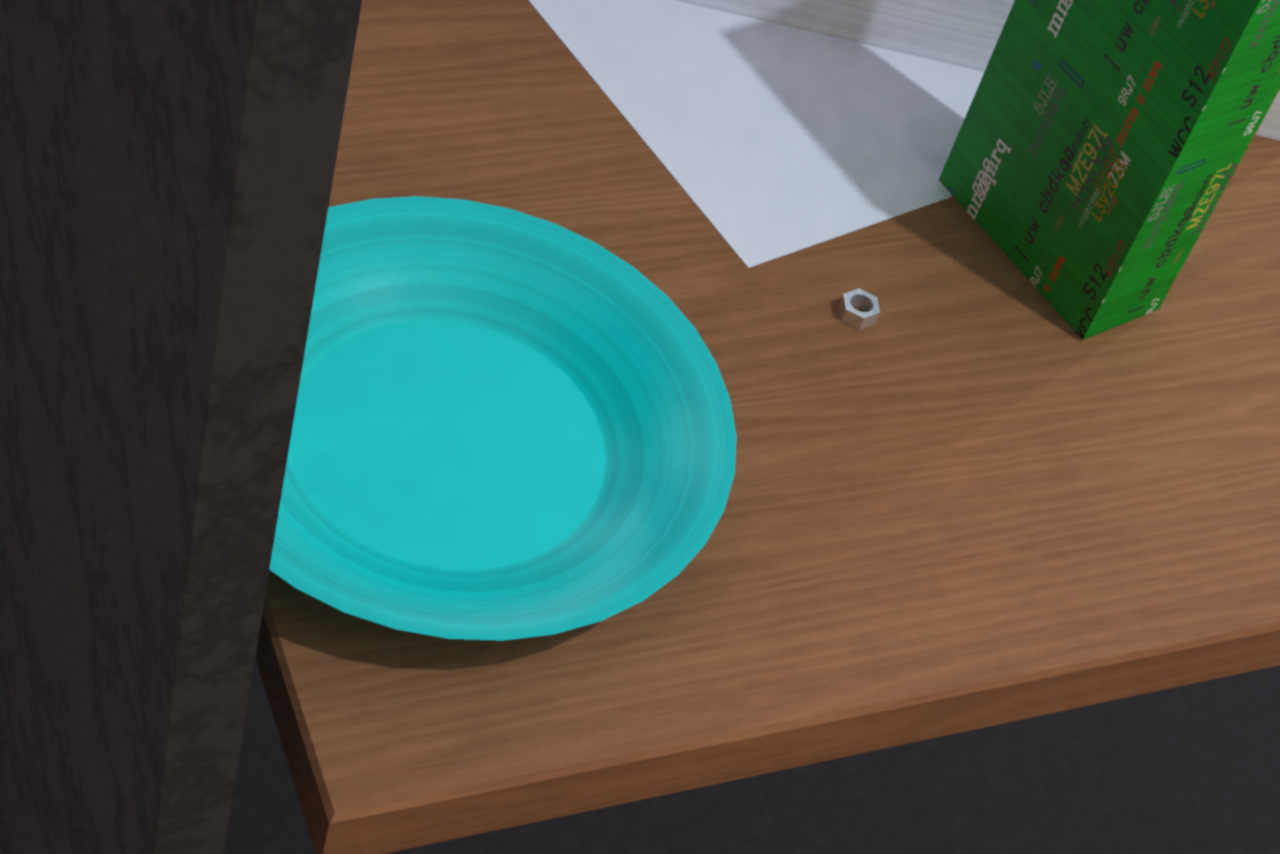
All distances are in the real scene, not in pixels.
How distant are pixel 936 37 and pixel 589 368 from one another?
244 millimetres

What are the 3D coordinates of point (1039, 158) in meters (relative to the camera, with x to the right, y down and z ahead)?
(0.147, -0.099, 0.898)

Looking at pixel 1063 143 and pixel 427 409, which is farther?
pixel 1063 143

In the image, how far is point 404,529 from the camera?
78.5 centimetres

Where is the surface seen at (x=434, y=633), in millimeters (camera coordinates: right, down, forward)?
(-62, 62, 737)

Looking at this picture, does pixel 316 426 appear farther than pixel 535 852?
No

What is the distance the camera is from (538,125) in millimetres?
925

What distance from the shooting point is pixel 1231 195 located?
984 mm

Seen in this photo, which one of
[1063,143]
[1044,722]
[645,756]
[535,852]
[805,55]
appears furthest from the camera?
[1044,722]

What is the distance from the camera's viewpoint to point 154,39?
1.739 feet

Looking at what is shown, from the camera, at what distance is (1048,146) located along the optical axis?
89.2 centimetres

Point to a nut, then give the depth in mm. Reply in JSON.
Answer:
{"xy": [860, 302], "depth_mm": 896}

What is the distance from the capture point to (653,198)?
2.994 ft

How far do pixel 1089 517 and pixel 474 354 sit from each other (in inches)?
8.74

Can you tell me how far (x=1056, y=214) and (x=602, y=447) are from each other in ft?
0.66

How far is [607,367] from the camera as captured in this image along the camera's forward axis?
841 millimetres

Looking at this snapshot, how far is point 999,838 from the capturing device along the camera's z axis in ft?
5.26

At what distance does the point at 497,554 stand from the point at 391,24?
10.10 inches
